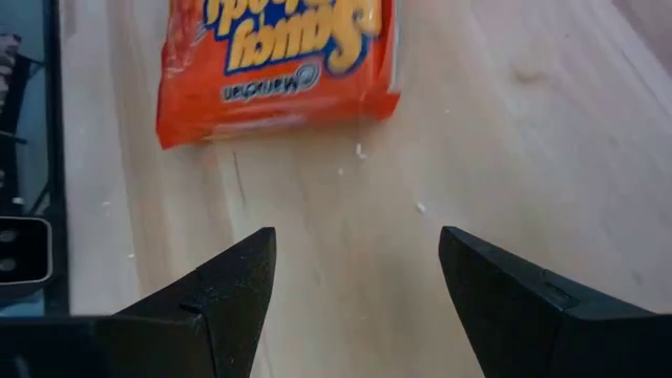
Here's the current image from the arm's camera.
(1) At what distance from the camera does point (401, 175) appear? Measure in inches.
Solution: 5.5 inches or so.
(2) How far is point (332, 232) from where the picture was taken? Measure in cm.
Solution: Estimated at 14.8 centimetres.
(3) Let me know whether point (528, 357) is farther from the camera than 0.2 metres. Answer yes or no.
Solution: no
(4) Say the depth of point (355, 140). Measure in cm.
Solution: I'd estimate 15.1 centimetres.
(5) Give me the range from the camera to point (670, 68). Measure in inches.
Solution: 4.2 inches from the camera.
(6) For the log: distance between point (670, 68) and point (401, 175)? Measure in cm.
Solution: Approximately 9.0 centimetres.
